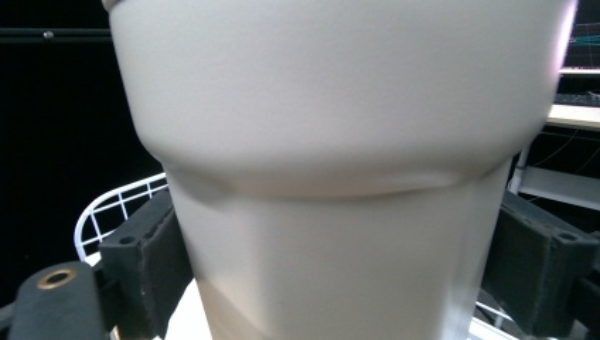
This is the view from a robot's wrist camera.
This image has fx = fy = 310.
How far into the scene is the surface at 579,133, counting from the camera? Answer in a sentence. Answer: Seen from the camera, the surface at 579,133 lies at a depth of 149.7cm.
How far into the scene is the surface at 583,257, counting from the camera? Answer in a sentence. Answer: Seen from the camera, the surface at 583,257 lies at a depth of 6.3cm.
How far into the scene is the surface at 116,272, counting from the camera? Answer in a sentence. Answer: Seen from the camera, the surface at 116,272 lies at a depth of 6.5cm.
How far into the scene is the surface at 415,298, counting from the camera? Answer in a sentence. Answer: Seen from the camera, the surface at 415,298 lies at a depth of 6.4cm.
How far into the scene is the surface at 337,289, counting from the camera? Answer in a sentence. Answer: Seen from the camera, the surface at 337,289 lies at a depth of 6.1cm.
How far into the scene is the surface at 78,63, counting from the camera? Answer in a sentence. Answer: Seen from the camera, the surface at 78,63 lies at a depth of 98.0cm.
